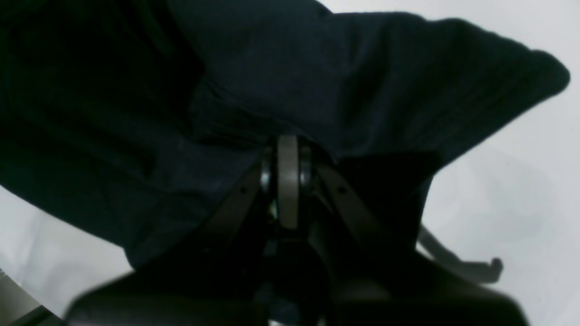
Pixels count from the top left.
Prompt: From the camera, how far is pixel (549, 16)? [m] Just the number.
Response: 0.137

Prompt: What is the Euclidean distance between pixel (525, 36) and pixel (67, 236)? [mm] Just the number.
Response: 351

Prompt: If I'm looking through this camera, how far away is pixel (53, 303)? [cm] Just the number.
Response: 21.4

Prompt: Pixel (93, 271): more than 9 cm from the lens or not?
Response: Yes

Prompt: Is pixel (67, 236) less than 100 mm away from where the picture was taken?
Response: No

